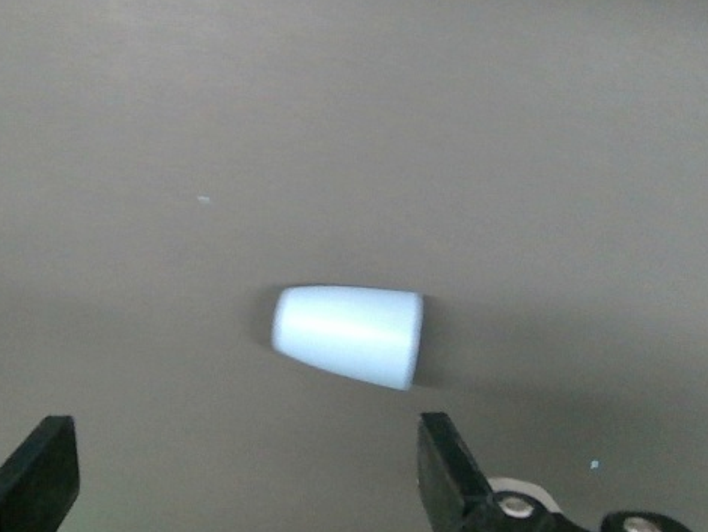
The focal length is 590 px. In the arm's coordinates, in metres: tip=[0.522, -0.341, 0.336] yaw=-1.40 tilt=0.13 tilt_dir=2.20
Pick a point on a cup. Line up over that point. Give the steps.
Cup: pixel (351, 335)
Spot straight below the gripper: (319, 246)
Gap right in the picture ~ 0.027 m
Gap up in the picture ~ -0.056 m
Picture right, in the arm's axes = (cos(yaw), sin(yaw)) = (cos(-1.40), sin(-1.40)) = (0.170, -0.985)
Picture up, in the arm's axes = (-sin(yaw), cos(yaw)) = (0.985, 0.170)
Move = gap right * picture right + gap up * picture up = 0.027 * (0.170, -0.985) + (-0.056) * (0.985, 0.170) = (-0.051, -0.036) m
Target = tip + move = (0.522, -0.341) + (-0.051, -0.036) = (0.471, -0.377) m
Length of the move = sqrt((-0.051)**2 + (-0.036)**2) = 0.062 m
Lined up to begin with (within 0.02 m)? 0.062 >= 0.02, so no
